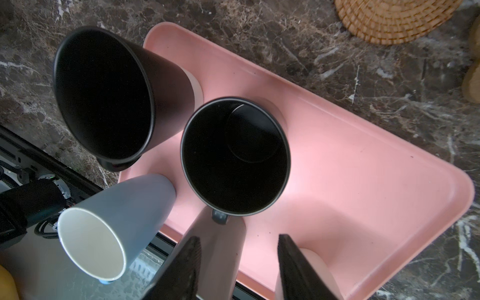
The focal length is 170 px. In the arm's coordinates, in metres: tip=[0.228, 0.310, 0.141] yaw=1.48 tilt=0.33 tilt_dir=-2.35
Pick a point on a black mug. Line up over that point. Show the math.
Black mug: pixel (154, 98)
Going straight down, the gripper lands at: (249, 210)
Error right in the image ≈ -0.065 m
Error up in the image ≈ 0.074 m
Image right, in the arm's axes = (cos(yaw), sin(yaw)) = (cos(1.48), sin(1.48)) = (0.091, 0.996)
Image up, in the arm's axes = (-sin(yaw), cos(yaw)) = (-0.996, 0.091)
Move = error right × image right + error up × image up = -0.065 × (0.091, 0.996) + 0.074 × (-0.996, 0.091) = (-0.080, -0.058) m
Goal = tip + move = (0.228, 0.310) + (-0.080, -0.058) = (0.148, 0.252) m
Distance to move = √((-0.080)² + (-0.058)²) = 0.099 m
Lined up already (within 0.02 m)? 0.099 ≥ 0.02, so no
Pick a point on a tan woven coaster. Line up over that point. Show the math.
Tan woven coaster: pixel (385, 22)
Going straight down, the gripper lands at: (249, 210)
Error right in the image ≈ 0.104 m
Error up in the image ≈ 0.138 m
Image right, in the arm's axes = (cos(yaw), sin(yaw)) = (cos(1.48), sin(1.48)) = (0.091, 0.996)
Image up, in the arm's axes = (-sin(yaw), cos(yaw)) = (-0.996, 0.091)
Move = error right × image right + error up × image up = 0.104 × (0.091, 0.996) + 0.138 × (-0.996, 0.091) = (-0.128, 0.116) m
Goal = tip + move = (0.228, 0.310) + (-0.128, 0.116) = (0.100, 0.426) m
Distance to move = √((-0.128)² + 0.116²) = 0.173 m
Lined up already (within 0.02 m)? 0.173 ≥ 0.02, so no
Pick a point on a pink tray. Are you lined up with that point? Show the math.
Pink tray: pixel (372, 197)
Going straight down, the gripper lands at: (249, 210)
Error right in the image ≈ 0.125 m
Error up in the image ≈ -0.027 m (measured in the arm's xy plane; from this camera angle, the point appears above the landing spot)
Image right, in the arm's axes = (cos(yaw), sin(yaw)) = (cos(1.48), sin(1.48)) = (0.091, 0.996)
Image up, in the arm's axes = (-sin(yaw), cos(yaw)) = (-0.996, 0.091)
Move = error right × image right + error up × image up = 0.125 × (0.091, 0.996) + (-0.027) × (-0.996, 0.091) = (0.038, 0.122) m
Goal = tip + move = (0.228, 0.310) + (0.038, 0.122) = (0.266, 0.432) m
Distance to move = √(0.038² + 0.122²) = 0.128 m
Lined up (within 0.02 m)? 0.128 ≥ 0.02, so no
